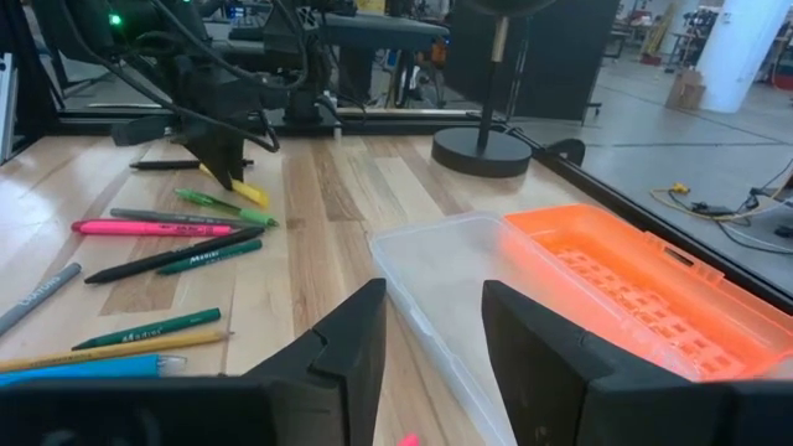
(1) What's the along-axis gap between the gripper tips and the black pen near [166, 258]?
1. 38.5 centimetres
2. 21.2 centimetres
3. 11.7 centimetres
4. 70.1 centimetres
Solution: 2
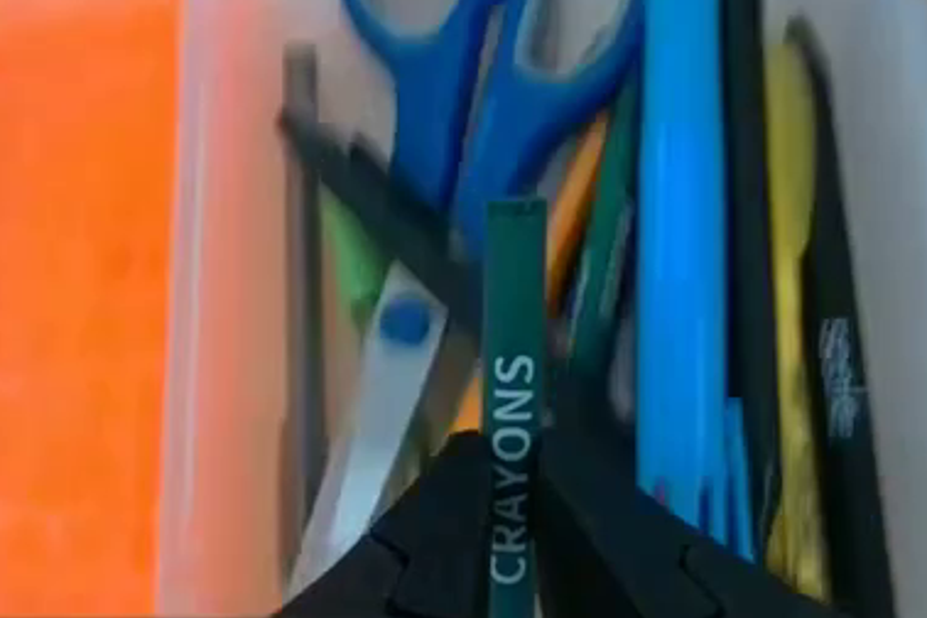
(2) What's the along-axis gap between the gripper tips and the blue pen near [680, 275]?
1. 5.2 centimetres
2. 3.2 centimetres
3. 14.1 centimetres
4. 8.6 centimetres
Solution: 2
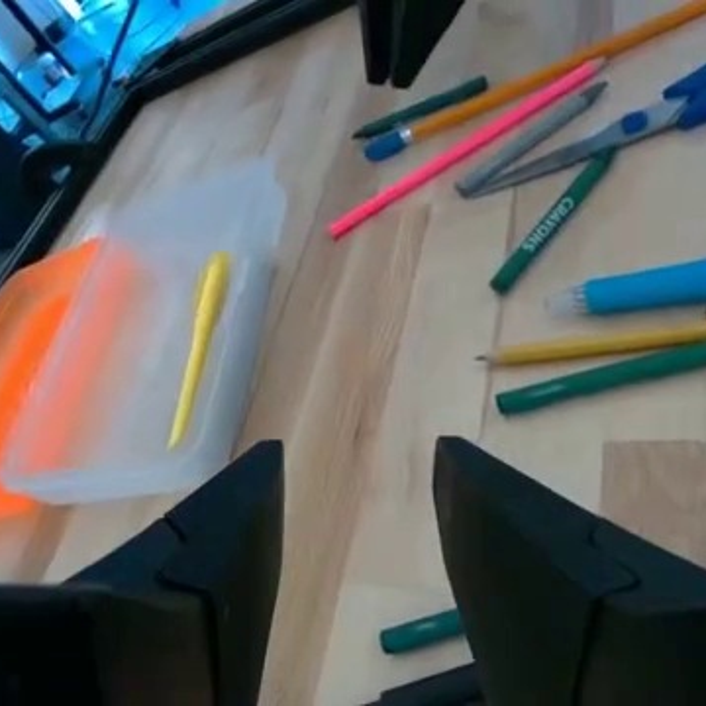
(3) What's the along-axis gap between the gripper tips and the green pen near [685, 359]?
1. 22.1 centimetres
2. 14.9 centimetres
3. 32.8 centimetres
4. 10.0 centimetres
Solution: 4
